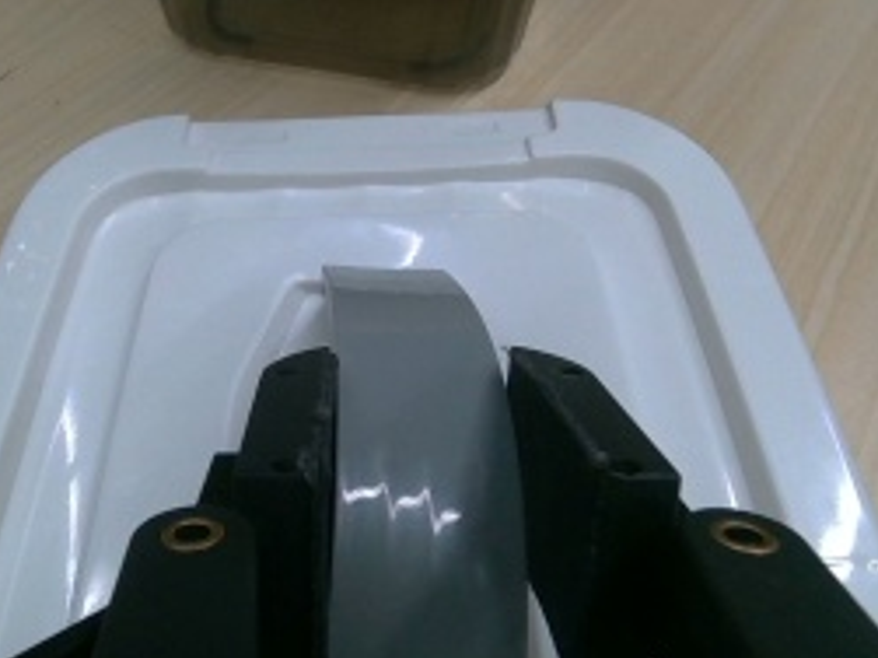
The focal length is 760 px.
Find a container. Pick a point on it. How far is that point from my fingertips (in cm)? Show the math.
Where the fingertips would meet: pixel (418, 411), depth ≈ 11.4 cm
Container: pixel (400, 12), depth ≈ 23.5 cm
Forward = object depth − fingertip depth = 23.5 − 11.4 = 12.1 cm
Right of the fingertips ≈ 0.5 cm
Down from the fingertips ≈ -11.6 cm
Straight-line distance = √(forward² + right² + down²) = √(12.1² + 0.5² + (-11.6)²) = 16.8 cm
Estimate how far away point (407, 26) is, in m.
0.238
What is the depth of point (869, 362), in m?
0.197
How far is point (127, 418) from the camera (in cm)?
14.9
